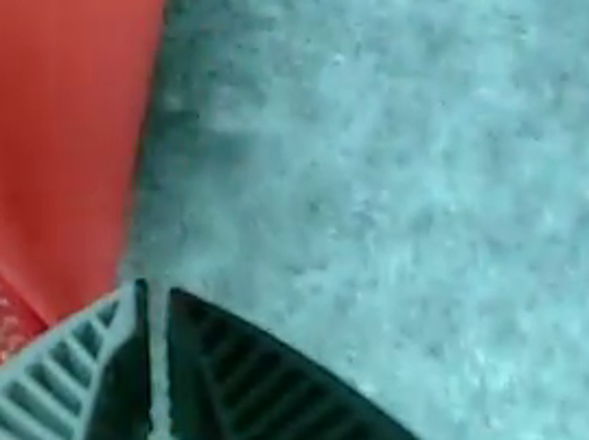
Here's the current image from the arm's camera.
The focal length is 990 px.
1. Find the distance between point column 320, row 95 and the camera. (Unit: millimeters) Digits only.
162
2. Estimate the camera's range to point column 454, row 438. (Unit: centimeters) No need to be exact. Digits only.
17
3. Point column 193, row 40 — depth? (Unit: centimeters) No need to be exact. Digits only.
16
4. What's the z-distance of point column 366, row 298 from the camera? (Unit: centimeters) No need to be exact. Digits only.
17
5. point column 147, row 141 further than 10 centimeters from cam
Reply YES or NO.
YES
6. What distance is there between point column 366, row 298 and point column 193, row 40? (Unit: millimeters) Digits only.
52
